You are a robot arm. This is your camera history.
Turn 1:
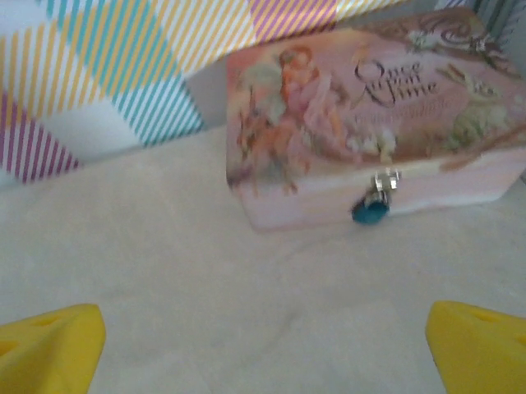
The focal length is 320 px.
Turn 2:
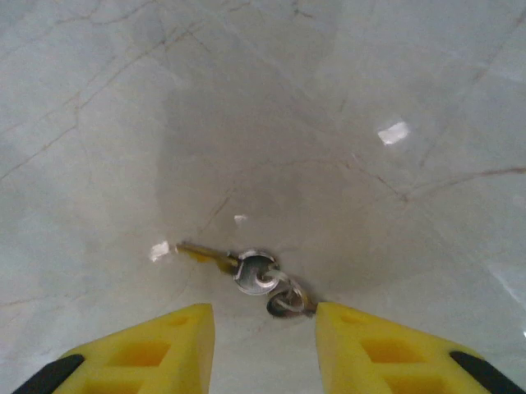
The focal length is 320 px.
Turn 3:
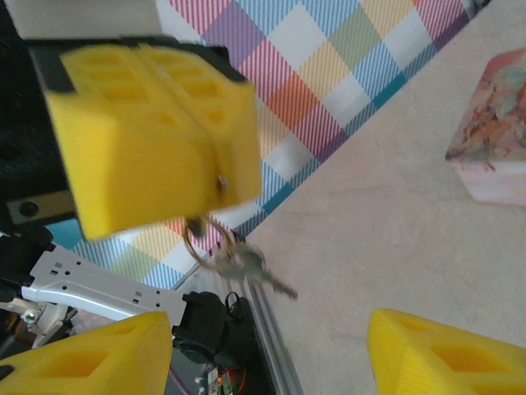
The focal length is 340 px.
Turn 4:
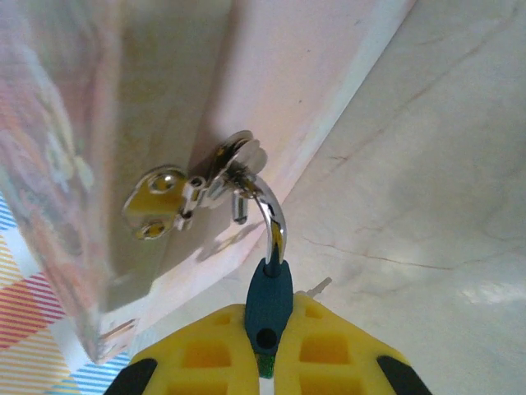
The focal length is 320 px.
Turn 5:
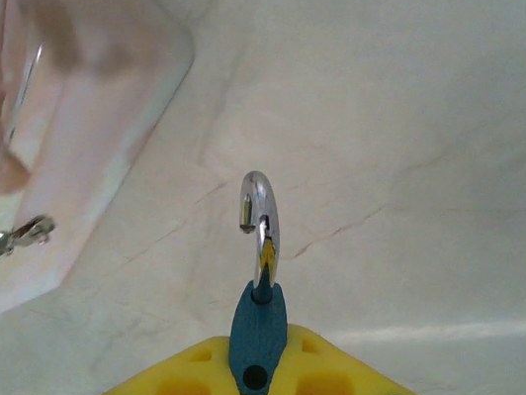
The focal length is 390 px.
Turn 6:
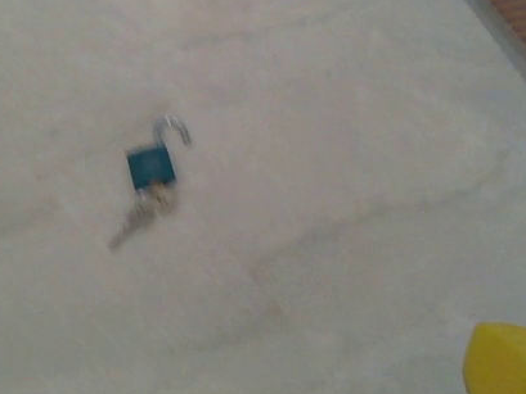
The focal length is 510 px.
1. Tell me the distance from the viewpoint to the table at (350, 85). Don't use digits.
Fourteen inches
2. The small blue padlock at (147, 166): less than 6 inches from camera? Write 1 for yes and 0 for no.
0
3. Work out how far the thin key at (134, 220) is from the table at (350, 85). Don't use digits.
Seven inches
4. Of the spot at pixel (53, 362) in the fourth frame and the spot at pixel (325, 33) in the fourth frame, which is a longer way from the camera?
The spot at pixel (53, 362) in the fourth frame
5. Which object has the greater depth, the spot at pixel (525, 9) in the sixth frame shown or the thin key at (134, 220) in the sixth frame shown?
The spot at pixel (525, 9) in the sixth frame shown
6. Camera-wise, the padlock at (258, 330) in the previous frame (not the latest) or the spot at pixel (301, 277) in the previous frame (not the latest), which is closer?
The padlock at (258, 330) in the previous frame (not the latest)
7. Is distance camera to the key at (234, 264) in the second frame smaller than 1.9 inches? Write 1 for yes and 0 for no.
0
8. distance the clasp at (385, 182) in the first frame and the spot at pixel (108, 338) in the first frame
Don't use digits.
Eleven inches
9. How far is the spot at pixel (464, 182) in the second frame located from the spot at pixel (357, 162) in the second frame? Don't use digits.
One inch
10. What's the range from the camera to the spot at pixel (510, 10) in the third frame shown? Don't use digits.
Twenty-three inches
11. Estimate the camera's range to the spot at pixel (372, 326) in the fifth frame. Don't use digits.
Seven inches
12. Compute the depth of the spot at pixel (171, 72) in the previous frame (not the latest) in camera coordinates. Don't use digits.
Eight inches
